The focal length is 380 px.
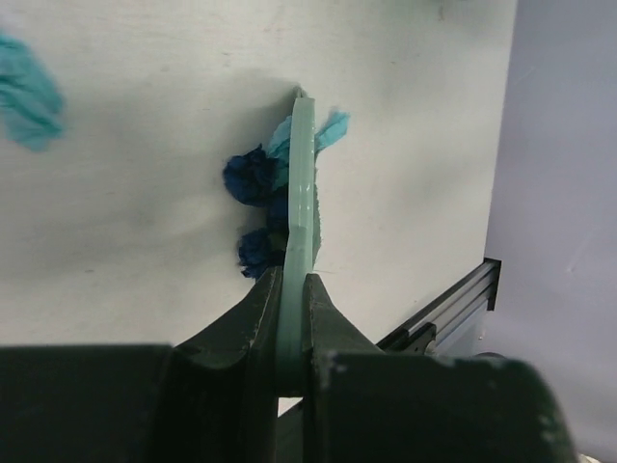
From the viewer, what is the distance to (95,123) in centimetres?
17.2

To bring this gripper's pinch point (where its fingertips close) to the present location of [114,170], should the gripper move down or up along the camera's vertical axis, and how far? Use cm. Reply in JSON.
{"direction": "up", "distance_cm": 4.9}

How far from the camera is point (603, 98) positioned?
0.452 meters

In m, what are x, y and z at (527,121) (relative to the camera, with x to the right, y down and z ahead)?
(0.303, -0.157, 0.514)

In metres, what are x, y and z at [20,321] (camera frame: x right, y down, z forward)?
(-0.129, 0.039, 0.169)

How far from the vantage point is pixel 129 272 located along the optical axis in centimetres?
19.9

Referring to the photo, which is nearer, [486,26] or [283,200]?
[283,200]

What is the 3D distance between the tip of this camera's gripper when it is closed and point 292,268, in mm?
18

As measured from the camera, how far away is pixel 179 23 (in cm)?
18.7

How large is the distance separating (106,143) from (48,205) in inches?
1.49

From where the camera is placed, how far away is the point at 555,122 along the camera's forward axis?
1.615ft

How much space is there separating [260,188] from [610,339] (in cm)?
56.7

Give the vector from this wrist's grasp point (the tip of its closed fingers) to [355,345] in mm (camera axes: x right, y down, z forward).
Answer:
(15, 5, -74)

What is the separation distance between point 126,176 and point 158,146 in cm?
2.2

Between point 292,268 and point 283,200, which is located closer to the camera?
point 292,268

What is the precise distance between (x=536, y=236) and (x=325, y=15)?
1.534 ft

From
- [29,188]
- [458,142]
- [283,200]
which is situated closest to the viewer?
[29,188]

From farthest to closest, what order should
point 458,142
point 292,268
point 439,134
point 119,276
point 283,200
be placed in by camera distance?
point 458,142, point 439,134, point 283,200, point 119,276, point 292,268

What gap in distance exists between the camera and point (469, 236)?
51.1cm

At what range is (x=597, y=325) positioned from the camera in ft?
1.746

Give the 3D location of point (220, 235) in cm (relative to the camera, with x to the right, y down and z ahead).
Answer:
(-5.3, 0.0, 23.4)

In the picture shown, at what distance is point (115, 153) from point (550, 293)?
2.003 feet

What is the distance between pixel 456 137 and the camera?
420 millimetres

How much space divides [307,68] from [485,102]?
298mm

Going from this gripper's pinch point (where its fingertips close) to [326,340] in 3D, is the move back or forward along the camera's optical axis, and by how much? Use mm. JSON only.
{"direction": "back", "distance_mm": 70}

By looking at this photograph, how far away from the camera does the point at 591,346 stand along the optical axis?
0.546 m

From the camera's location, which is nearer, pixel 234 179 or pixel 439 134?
pixel 234 179
